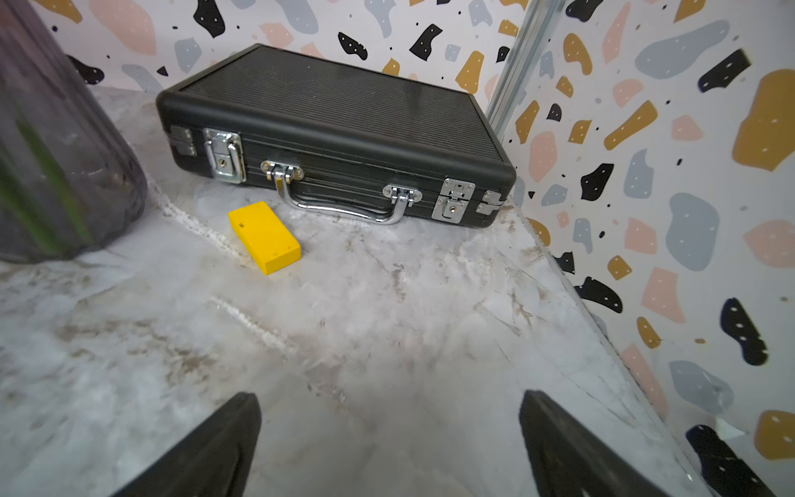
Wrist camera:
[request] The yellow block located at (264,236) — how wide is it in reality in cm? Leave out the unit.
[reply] 3.2
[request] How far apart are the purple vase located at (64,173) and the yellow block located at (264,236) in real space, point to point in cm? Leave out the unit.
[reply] 10.7
